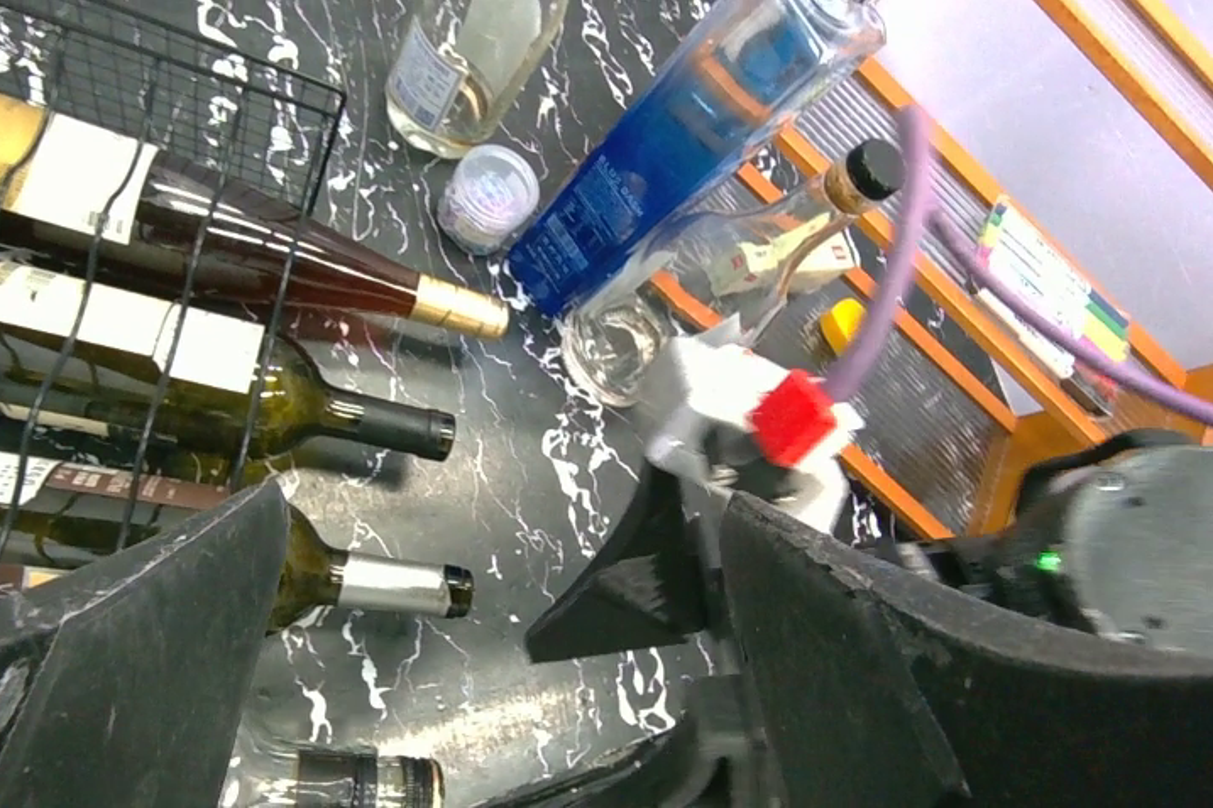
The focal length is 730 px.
(1) What's the distance from my viewpoint to the gold-foil bottle near x=315, y=276? Tell me briefly.
Solution: 0.420 metres, roughly.
(2) I'm trying to tell which is farther from the camera, the small jar or the silver-foil bottle near x=391, y=585. Tell me briefly.
Solution: Probably the small jar.
(3) Where along the depth axis is the black-capped green bottle near x=315, y=413, counting from the camera? Answer in a sentence.
Solution: That's 0.393 metres.
(4) the small jar how wide
Tell me briefly.
Solution: 0.075 metres
